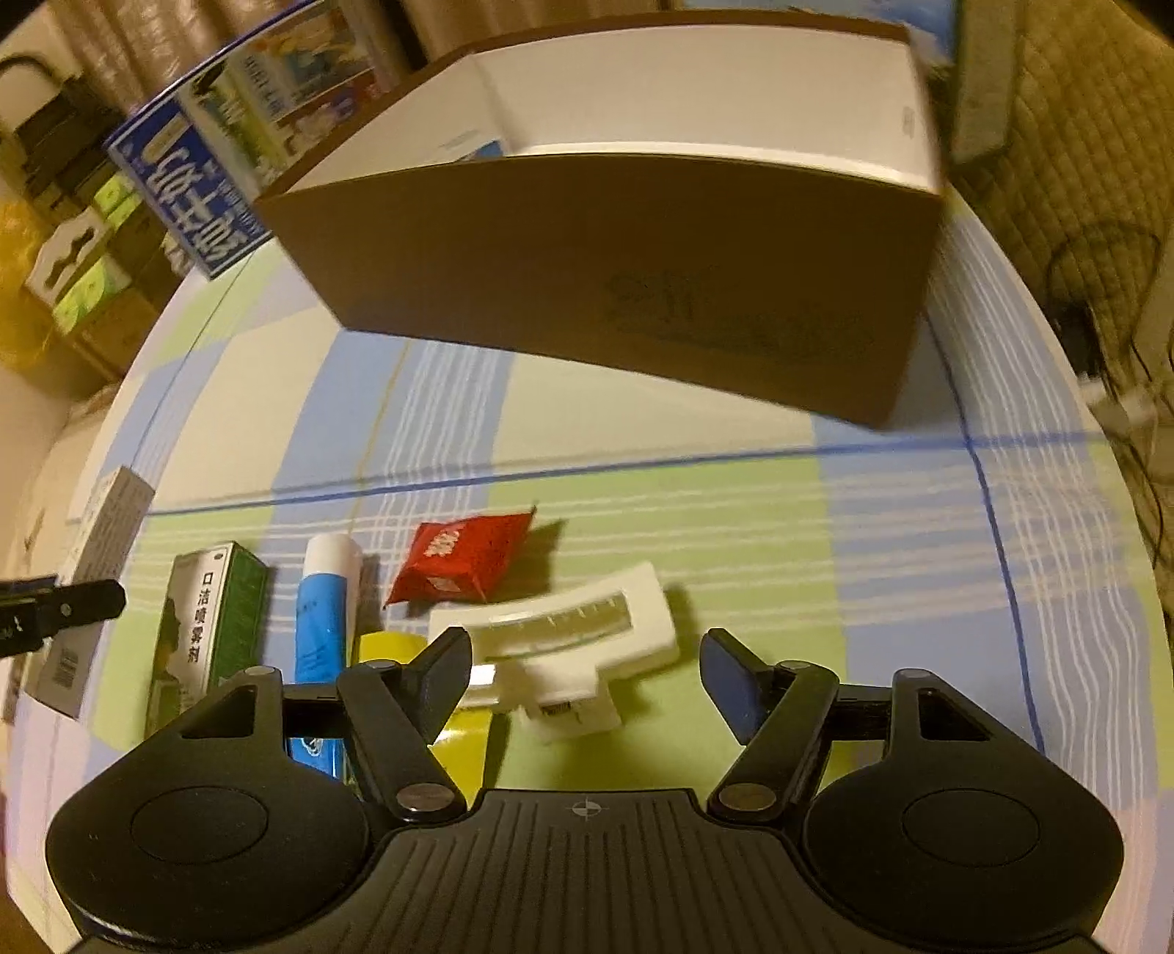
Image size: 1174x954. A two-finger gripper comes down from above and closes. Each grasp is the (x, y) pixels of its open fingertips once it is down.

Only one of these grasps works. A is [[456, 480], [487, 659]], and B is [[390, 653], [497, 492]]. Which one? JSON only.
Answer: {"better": "B", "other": "blocked"}

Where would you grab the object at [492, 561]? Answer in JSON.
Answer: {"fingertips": [[385, 570], [568, 553]]}

